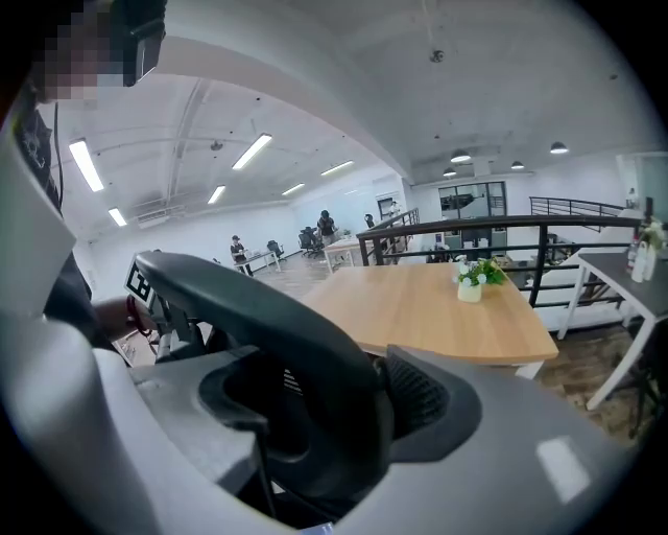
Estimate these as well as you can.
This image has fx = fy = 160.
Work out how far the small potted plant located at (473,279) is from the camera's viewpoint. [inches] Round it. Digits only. 20
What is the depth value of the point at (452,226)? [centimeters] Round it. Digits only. 106
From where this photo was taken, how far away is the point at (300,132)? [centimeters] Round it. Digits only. 327
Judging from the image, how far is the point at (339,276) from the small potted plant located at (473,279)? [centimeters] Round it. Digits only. 92
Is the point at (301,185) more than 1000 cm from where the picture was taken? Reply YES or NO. NO
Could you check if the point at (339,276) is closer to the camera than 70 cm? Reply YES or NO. NO
